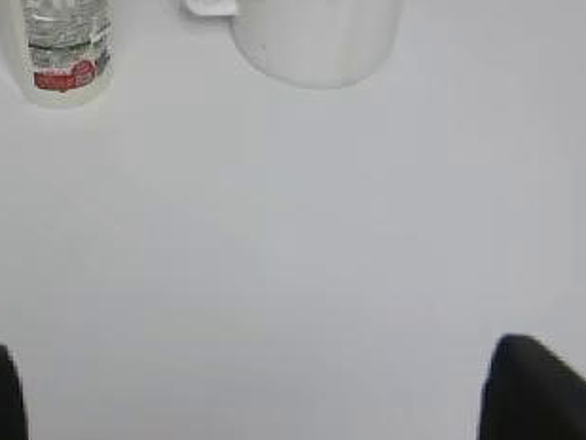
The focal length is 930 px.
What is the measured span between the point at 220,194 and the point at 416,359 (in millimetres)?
118

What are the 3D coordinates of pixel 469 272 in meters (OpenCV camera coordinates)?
(0.079, 0.023, 0.419)

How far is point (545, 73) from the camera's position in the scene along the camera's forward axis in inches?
19.57

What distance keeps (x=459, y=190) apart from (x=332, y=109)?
77mm

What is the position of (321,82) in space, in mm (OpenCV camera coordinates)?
(14, -70, 473)

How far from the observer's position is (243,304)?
39.9 cm

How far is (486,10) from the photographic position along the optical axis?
0.522m

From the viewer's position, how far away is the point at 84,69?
44.2 centimetres

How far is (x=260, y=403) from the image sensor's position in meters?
0.373

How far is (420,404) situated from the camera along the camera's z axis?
37.9cm

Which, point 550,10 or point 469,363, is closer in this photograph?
point 469,363

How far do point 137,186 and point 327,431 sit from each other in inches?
5.71

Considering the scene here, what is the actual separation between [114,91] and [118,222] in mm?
82

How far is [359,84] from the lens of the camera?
481 mm

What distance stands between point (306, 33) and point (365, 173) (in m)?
0.074

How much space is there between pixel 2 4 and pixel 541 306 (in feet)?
0.902

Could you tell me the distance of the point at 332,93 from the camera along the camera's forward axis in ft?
1.561

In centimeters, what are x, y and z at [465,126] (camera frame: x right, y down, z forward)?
(8.7, -4.7, 47.1)

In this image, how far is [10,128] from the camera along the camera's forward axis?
0.445m
